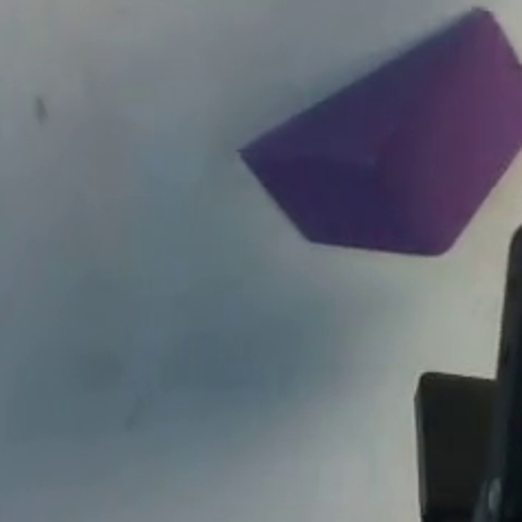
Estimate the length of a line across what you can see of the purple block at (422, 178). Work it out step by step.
Real size ≈ 3.6 cm
Edge pixels: (363, 78), (456, 236)
Size in pixels = √((456 - 363)² + (236 - 78)²) = 183 px
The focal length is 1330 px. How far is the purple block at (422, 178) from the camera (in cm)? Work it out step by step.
Distance from the camera = focal length × real size / size in pixels = 1330 × 3.6 / 183 = 26.2 cm
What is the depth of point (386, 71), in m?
0.27
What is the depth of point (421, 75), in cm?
25.8
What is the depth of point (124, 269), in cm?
29.7
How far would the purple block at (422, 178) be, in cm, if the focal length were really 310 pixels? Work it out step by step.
Distance from the camera = focal length × real size / size in pixels = 310 × 3.6 / 183 = 6.1 cm
